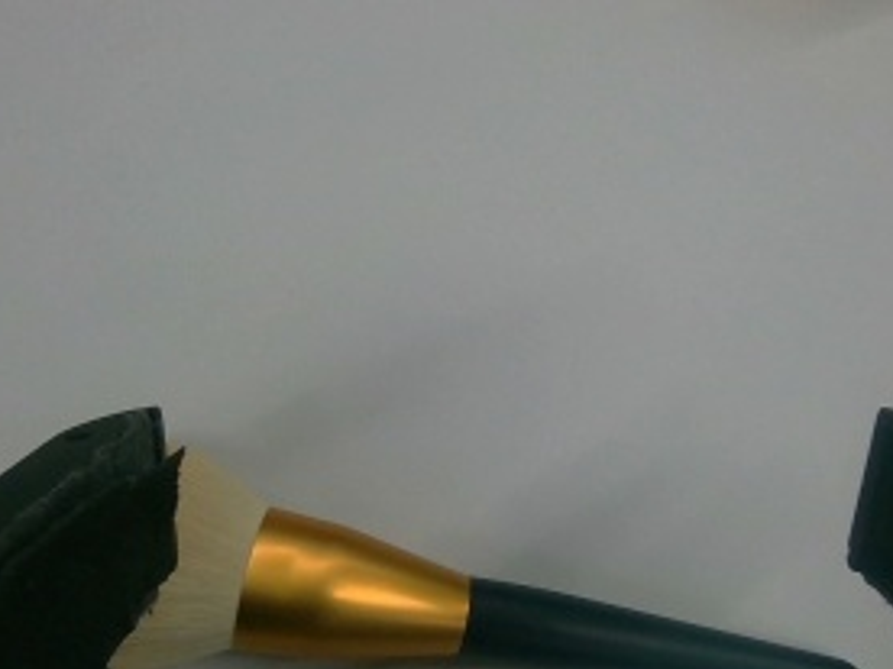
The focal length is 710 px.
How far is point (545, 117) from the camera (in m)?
0.258
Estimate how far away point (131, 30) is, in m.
0.257
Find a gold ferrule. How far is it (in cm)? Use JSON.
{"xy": [341, 596], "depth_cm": 14.7}
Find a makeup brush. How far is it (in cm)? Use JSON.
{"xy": [289, 589], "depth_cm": 14.5}
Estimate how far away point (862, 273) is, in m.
0.238
